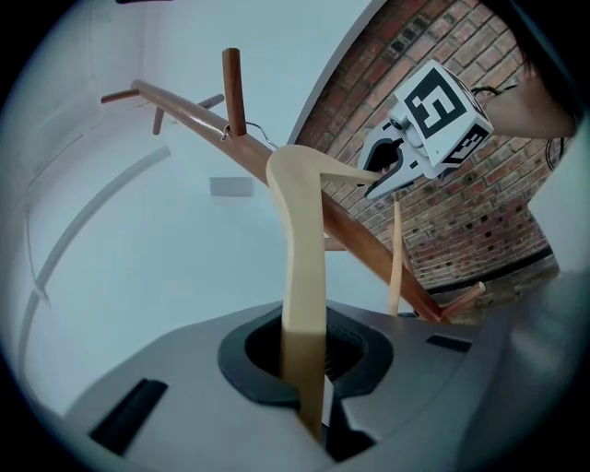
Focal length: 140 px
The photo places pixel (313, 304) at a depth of 7.8 cm.
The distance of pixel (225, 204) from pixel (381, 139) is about 71.3 cm.
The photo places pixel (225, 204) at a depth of 67.4 cm.
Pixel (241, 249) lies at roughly 61.7 cm from the camera.
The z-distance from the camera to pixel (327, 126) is 49.1 cm.
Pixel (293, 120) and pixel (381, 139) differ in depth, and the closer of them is pixel (381, 139).
